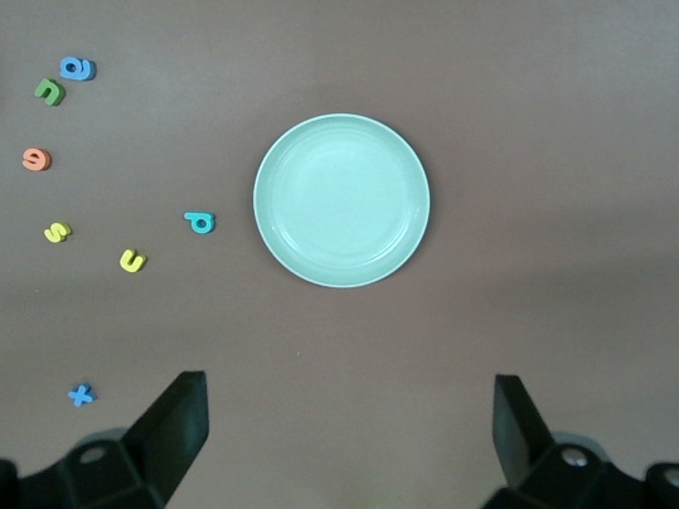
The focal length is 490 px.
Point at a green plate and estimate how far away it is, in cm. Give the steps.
Location: (340, 194)
Edge pixels: (253, 200), (428, 200)
Span in pixels = 428 - 253 = 175 px
Physical span ≈ 19.9 cm
Depth = focal length · physical span / span in pixels = 490 · 19.9 / 175 = 55.7 cm
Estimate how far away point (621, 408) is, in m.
0.626
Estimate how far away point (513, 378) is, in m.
0.139
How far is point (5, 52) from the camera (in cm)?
54.6
